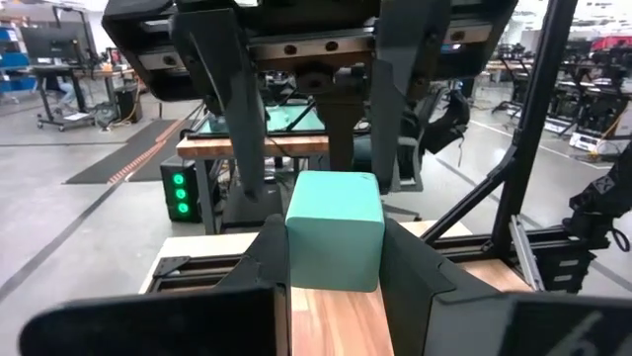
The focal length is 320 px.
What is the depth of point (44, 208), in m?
2.846
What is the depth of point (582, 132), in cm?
405.2
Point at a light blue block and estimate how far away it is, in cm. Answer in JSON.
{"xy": [334, 221], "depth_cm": 9.5}
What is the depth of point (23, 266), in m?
2.099
